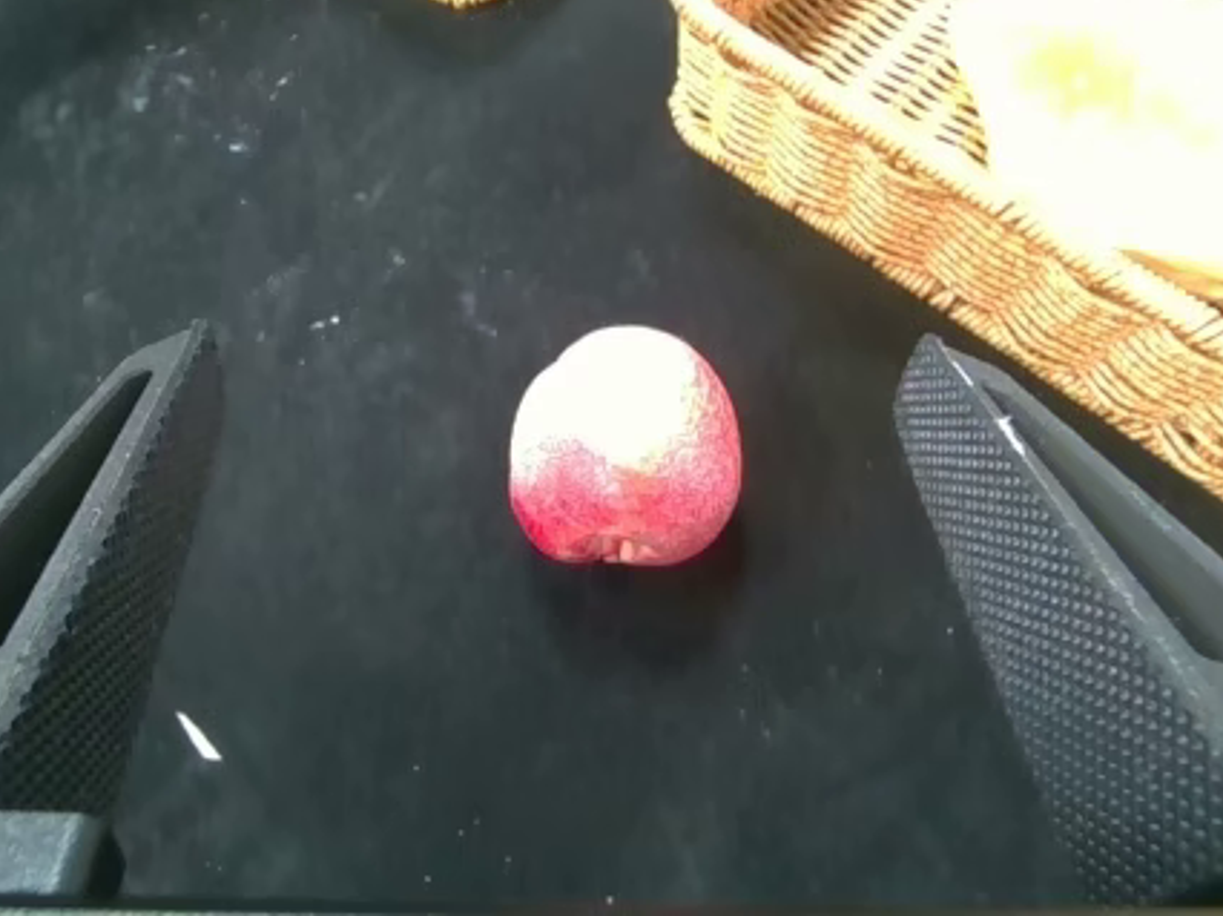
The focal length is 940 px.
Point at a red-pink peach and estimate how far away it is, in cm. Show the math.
Location: (627, 443)
Opposite edges: (625, 325), (625, 564)
Size in the image = 564 - 325 = 239 px
True size ≈ 6.9 cm
Distance = focal length * true size / size in the image = 940 * 6.9 / 239 = 27.1 cm
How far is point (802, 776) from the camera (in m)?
0.272
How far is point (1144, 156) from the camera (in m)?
0.255
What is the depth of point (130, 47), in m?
0.424
